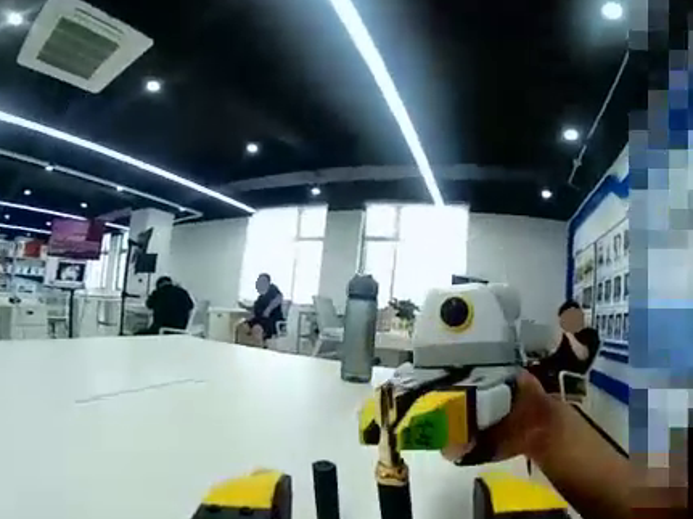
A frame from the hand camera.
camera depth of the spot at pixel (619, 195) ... 219 cm
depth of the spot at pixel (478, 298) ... 24 cm
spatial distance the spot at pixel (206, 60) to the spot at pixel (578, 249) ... 435 cm
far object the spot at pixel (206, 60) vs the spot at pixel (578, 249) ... the spot at pixel (578, 249)
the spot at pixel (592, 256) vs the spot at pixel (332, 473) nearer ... the spot at pixel (332, 473)
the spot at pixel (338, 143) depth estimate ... 375 cm
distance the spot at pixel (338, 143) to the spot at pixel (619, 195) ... 294 cm
